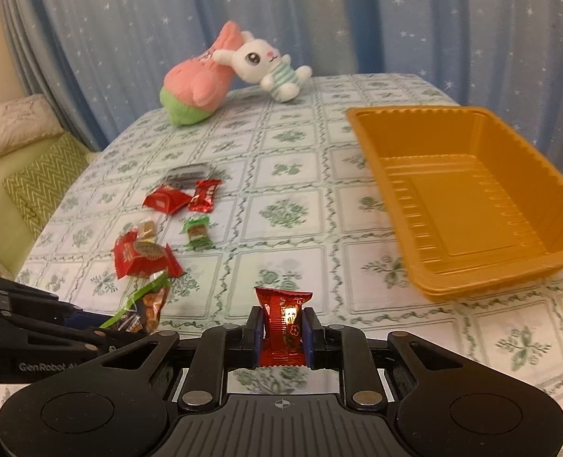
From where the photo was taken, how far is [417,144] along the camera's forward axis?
0.342 m

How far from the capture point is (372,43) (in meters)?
0.670

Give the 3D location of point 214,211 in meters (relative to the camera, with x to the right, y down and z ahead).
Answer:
(-0.078, -0.021, 0.336)

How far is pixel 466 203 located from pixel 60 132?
1.524m

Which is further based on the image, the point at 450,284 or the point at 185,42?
the point at 185,42

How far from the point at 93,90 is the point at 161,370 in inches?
56.50

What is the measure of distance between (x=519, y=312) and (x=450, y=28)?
2.590ft

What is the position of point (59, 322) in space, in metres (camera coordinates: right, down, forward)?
(-0.157, 0.063, 0.154)

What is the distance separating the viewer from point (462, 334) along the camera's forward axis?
177mm

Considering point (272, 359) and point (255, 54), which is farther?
point (255, 54)

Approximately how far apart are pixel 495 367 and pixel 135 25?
122.2 centimetres

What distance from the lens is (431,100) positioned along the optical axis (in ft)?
1.591

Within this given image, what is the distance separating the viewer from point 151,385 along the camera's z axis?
58mm

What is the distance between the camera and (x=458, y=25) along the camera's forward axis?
549 mm

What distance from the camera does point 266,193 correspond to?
342mm

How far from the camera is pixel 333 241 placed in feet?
0.883

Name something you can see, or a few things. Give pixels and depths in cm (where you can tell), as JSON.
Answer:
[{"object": "red candy", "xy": [283, 325], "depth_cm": 12.9}, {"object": "orange tray", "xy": [555, 178]}]

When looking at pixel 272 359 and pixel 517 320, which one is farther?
pixel 517 320
